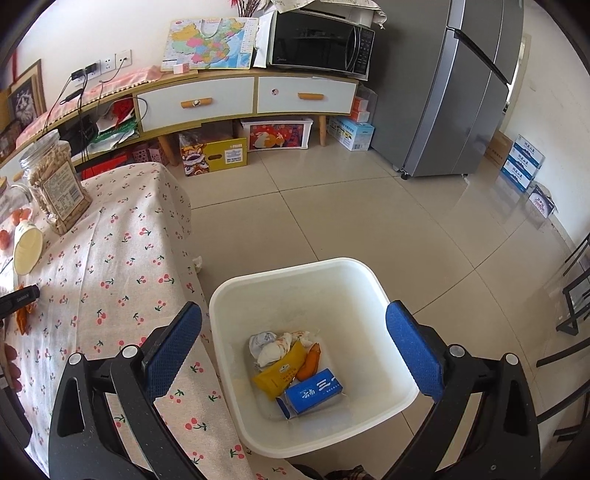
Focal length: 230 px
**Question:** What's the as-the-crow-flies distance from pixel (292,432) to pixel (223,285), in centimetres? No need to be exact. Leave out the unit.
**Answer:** 33

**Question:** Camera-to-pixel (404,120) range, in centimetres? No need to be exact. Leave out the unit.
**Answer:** 89

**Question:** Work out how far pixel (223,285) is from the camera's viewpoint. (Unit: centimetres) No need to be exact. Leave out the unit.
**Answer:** 27

